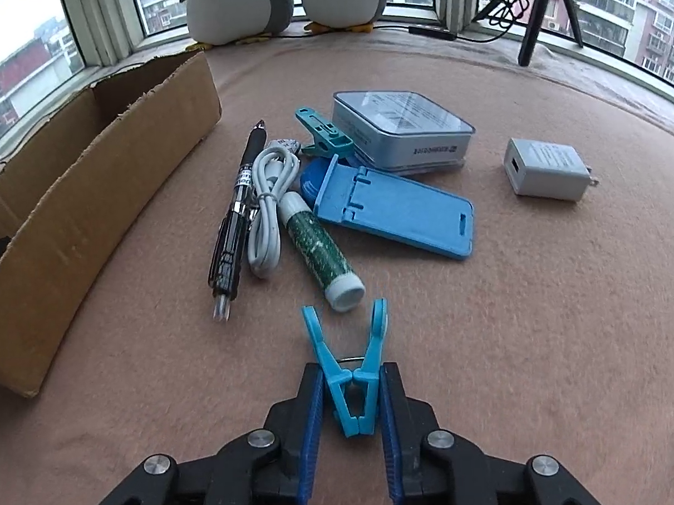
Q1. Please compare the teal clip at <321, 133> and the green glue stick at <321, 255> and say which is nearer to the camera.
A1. The green glue stick

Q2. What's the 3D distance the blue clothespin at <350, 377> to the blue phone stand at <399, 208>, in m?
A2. 0.087 m

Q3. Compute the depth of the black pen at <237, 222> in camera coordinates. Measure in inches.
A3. 6.0 in

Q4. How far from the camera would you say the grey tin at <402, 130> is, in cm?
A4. 16.1 cm

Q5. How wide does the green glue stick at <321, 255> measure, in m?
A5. 0.015 m

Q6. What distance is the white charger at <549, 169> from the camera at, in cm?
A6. 16.4 cm

